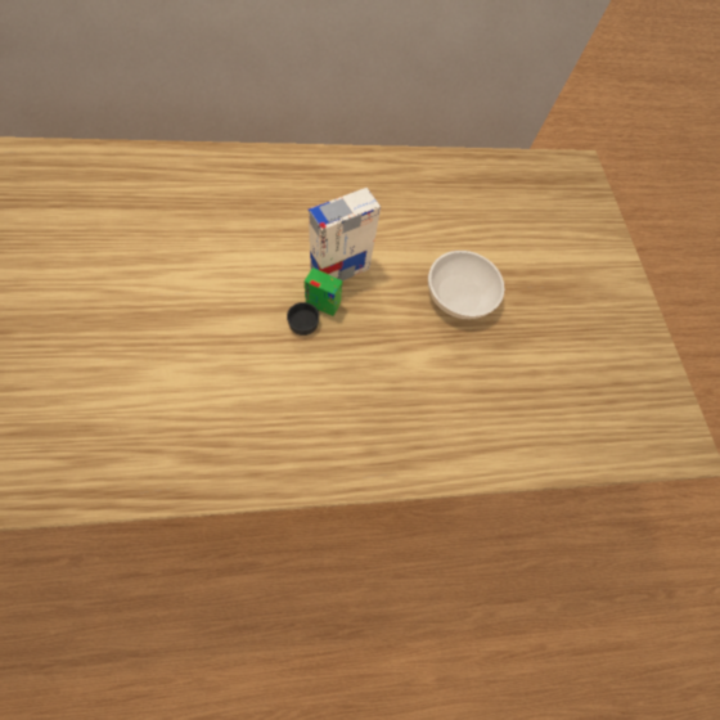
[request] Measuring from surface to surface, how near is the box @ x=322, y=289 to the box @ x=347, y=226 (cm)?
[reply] About 0.7 cm.
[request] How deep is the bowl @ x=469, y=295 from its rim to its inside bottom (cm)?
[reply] About 2.9 cm.
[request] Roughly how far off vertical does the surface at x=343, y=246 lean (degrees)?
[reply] About 0°.
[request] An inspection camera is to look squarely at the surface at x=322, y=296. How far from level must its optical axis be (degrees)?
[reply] About 1°.
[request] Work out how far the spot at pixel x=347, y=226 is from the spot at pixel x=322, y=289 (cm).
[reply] About 8.1 cm.
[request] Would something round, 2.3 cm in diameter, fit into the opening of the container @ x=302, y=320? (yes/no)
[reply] Yes.
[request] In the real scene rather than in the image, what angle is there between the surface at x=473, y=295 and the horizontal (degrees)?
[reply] About 1°.
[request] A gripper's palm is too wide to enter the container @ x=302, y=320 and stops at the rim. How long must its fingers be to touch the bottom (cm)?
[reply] About 1.4 cm.
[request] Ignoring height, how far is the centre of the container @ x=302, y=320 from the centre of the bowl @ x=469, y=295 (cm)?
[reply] About 22.4 cm.
